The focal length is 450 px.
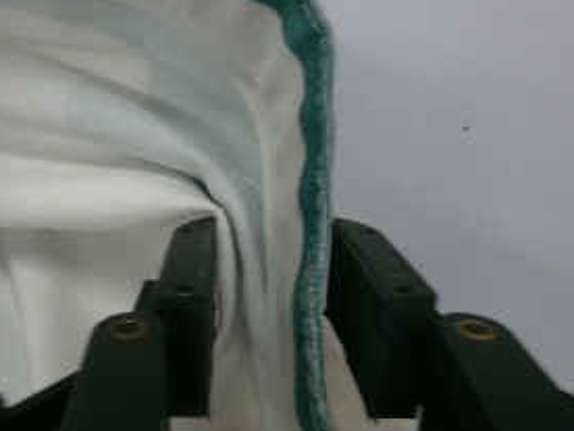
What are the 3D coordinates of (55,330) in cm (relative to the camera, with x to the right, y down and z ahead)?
(-6.1, 3.0, 11.2)

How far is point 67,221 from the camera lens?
0.101 m

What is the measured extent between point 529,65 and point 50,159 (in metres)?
0.184

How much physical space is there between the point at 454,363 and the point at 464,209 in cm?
11.1

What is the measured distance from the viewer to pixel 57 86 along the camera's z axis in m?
0.096

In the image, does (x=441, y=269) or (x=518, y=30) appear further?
(x=518, y=30)

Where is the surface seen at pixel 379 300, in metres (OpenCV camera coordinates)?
(0.015, 0.014, 0.075)

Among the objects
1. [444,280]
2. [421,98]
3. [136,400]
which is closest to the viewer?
[136,400]

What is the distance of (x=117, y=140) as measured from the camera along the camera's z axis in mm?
101

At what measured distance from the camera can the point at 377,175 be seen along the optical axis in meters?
0.167

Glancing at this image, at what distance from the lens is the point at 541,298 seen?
0.519 feet

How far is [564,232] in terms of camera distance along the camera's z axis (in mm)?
168

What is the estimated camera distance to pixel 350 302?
0.290ft

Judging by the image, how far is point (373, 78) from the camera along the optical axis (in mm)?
182

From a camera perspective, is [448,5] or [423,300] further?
[448,5]

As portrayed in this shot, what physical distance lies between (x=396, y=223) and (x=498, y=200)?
0.039 m

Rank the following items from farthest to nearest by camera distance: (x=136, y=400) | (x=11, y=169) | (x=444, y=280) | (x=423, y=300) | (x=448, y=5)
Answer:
(x=448, y=5), (x=444, y=280), (x=11, y=169), (x=423, y=300), (x=136, y=400)

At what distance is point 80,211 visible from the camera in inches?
3.90

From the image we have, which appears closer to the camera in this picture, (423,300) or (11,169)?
(423,300)

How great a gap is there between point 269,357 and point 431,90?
0.131 meters

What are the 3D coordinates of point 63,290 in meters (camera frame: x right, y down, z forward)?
(-0.062, 0.021, 0.119)

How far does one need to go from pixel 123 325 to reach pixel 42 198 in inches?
1.87
